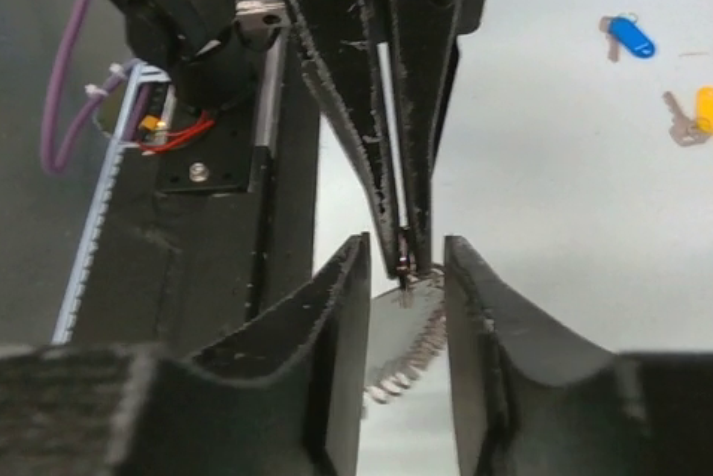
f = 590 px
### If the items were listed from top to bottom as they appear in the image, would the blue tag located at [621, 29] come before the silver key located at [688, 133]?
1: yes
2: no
1

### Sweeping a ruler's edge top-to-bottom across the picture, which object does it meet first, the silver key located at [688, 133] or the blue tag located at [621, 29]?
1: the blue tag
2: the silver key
1

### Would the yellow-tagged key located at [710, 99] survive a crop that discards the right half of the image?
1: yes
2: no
2

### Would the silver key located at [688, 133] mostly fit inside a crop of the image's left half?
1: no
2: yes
1

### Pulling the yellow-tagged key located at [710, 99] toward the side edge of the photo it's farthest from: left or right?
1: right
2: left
2

